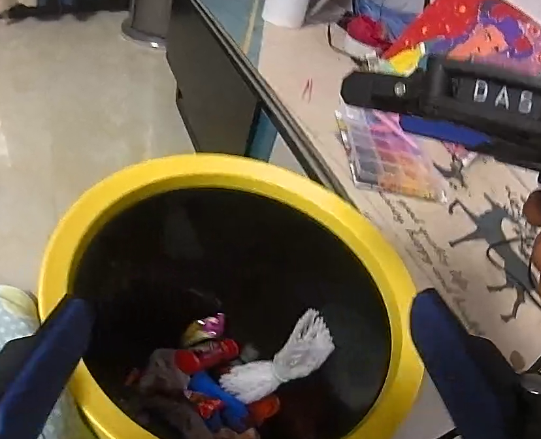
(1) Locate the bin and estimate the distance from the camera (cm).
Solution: (383, 253), 32.7 cm
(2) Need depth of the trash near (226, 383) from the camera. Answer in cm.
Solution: It's roughly 40.7 cm from the lens.
